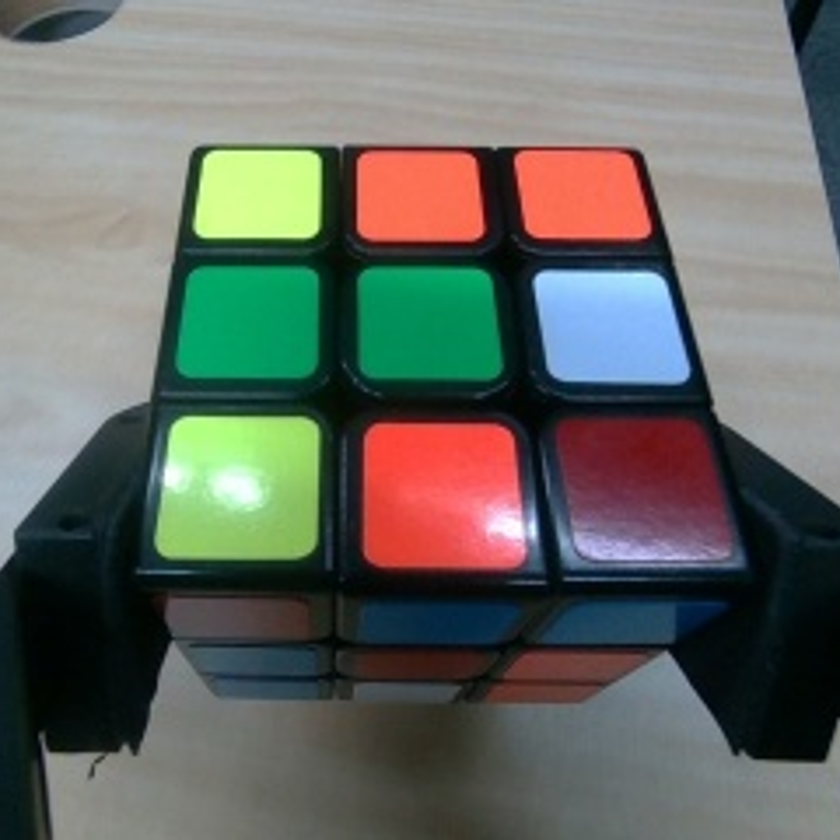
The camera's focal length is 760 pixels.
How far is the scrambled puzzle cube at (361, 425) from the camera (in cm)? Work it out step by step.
Actual span ≈ 5.1 cm
Opposite edges: (155, 425), (712, 425)
Span in pixels = 712 - 155 = 557 px
Distance from the camera = focal length · actual span / span in pixels = 760 · 5.1 / 557 = 7.0 cm
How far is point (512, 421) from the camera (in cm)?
7.0
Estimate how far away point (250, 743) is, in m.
0.137
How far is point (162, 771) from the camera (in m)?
0.136
